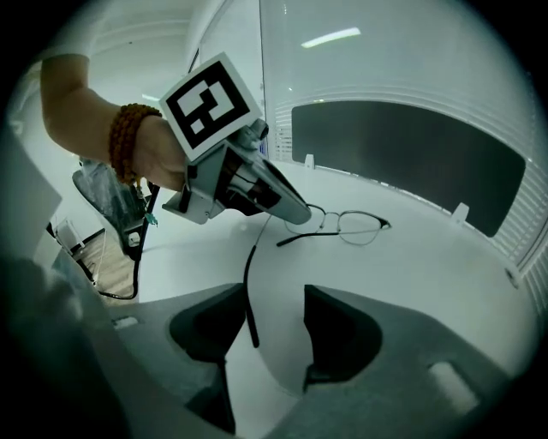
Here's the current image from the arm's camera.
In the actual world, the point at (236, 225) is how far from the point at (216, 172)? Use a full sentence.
Measured in 3D, the distance from the point at (236, 225) to the point at (216, 172) is 11.3 cm.

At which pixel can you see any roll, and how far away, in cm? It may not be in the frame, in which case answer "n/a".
n/a

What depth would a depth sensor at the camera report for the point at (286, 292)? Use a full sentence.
From the lens, the point at (286, 292) is about 11.8 cm away.

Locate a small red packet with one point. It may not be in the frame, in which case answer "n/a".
n/a

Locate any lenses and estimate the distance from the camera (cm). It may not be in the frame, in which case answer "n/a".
(360, 225), 20.0 cm

